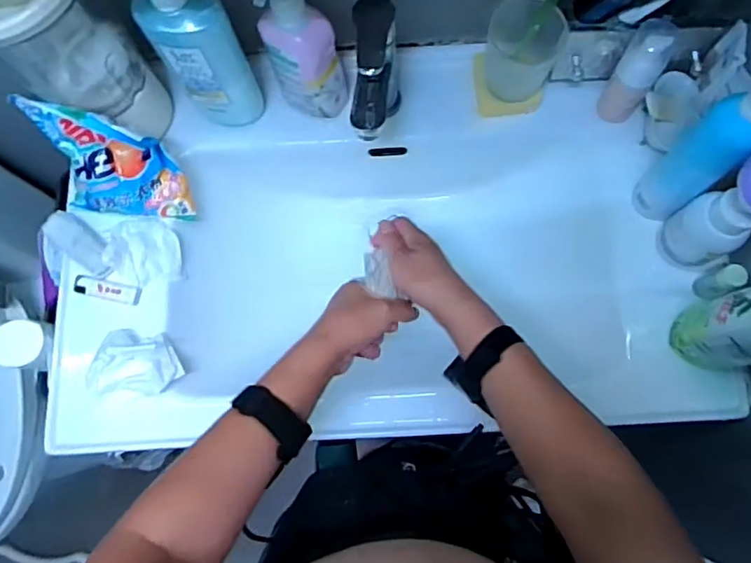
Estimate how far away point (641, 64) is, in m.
0.626
